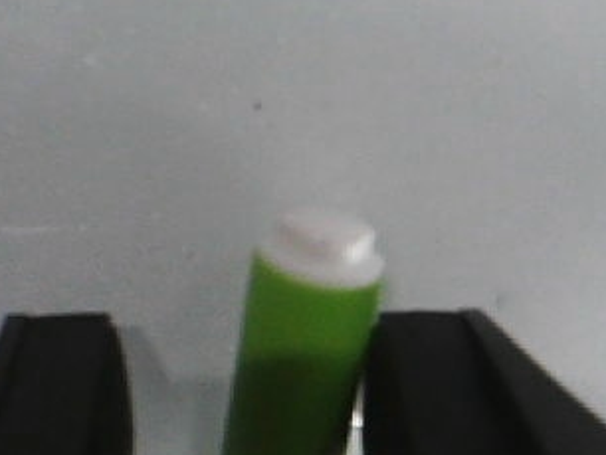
Is point (72, 359) more distant from the camera than 4 cm? Answer yes or no. Yes.
What distance is point (282, 129) from the camera at? (in cm) Just the number. 11.7
Camera-to-point (232, 250) range? (in cm) Just the number. 12.1
I'd like the distance from the camera to point (274, 99). (in cm) Just the number. 11.6
What's the range from the camera to point (545, 190)? (in cm) Just the number. 12.3
Guess how far point (605, 190) is from the lens. (in cm) Just the number. 12.4
